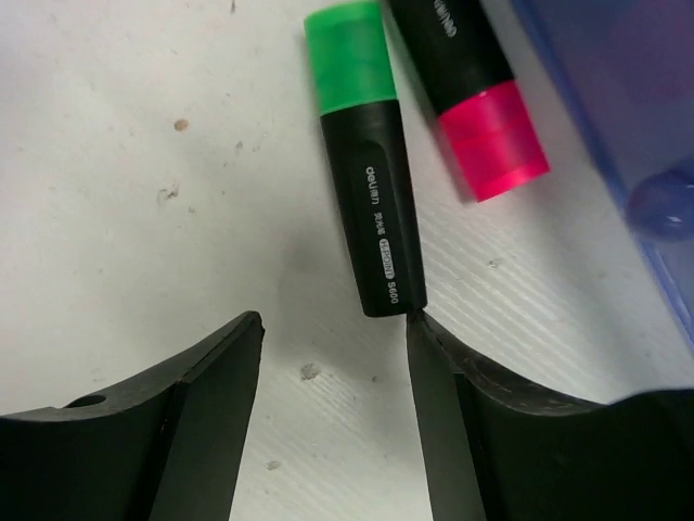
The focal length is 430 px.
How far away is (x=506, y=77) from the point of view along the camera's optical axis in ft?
0.442

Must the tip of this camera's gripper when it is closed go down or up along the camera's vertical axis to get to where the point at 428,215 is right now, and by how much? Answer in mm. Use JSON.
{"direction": "up", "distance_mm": 37}

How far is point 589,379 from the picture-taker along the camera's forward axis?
0.162 m

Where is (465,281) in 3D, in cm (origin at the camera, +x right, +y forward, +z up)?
(4.4, 16.1, -0.7)

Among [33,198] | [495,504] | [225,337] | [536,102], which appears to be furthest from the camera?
[33,198]

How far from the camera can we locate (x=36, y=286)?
18.2 centimetres

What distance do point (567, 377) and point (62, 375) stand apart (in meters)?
0.213

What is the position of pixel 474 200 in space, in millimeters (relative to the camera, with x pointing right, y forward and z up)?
(46, 156, 23)

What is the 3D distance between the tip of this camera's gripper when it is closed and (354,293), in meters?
0.021

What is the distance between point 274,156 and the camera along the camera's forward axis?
0.530 ft

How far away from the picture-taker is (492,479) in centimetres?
6.2

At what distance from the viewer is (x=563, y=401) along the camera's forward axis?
0.070m

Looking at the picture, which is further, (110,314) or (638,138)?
(110,314)

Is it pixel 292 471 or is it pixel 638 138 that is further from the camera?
pixel 292 471

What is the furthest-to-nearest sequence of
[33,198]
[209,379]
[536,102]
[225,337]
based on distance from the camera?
[33,198]
[536,102]
[225,337]
[209,379]

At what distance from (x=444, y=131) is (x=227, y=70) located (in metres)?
0.083

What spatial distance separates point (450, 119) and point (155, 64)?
0.112 metres

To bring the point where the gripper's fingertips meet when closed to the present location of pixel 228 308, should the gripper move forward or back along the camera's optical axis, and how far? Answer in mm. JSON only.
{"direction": "forward", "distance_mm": 25}

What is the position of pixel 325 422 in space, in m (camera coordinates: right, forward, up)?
(-0.010, 0.177, -0.066)

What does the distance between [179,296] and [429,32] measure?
5.34 inches

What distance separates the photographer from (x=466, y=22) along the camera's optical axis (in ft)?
0.440

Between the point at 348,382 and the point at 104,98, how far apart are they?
5.81 inches

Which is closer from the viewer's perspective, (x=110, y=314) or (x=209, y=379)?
(x=209, y=379)

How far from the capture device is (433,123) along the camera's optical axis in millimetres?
153

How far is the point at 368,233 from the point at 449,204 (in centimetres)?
3.4

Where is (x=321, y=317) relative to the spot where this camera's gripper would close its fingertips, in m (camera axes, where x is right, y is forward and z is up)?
(-0.006, 0.021, -0.002)

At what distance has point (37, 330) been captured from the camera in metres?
0.186
